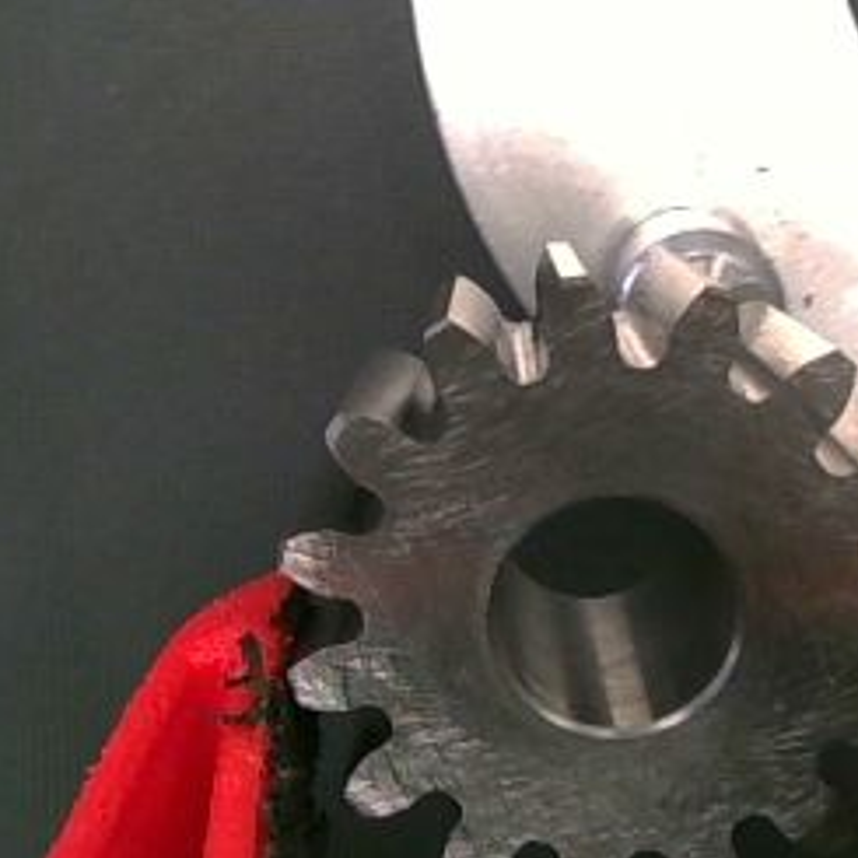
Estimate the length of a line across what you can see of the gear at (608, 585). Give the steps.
Physical size: about 4.1 cm
Endpoints: (381, 813), (840, 355)
Size in pixels = sqrt((840 - 381)^2 + (813 - 355)^2) = 648 px
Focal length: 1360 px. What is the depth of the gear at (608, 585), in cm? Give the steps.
Distance from the camera = focal length * physical size / size in pixels = 1360 * 4.1 / 648 = 8.6 cm
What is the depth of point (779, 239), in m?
0.14
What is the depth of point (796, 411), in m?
0.08
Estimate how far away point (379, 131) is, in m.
0.14
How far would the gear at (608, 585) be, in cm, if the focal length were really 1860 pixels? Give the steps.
Distance from the camera = focal length * physical size / size in pixels = 1860 * 4.1 / 648 = 11.8 cm
